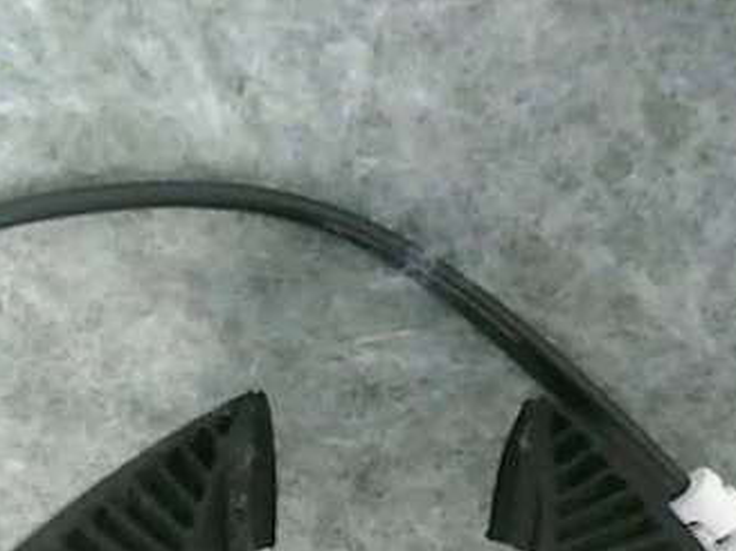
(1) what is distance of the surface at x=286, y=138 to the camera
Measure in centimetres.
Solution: 12.5
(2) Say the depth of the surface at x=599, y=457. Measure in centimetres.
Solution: 11.3
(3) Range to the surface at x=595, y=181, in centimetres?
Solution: 12.8
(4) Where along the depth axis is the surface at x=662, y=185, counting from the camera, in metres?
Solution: 0.129
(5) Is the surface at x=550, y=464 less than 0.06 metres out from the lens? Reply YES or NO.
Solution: NO
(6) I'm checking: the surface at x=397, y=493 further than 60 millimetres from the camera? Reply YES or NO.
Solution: YES
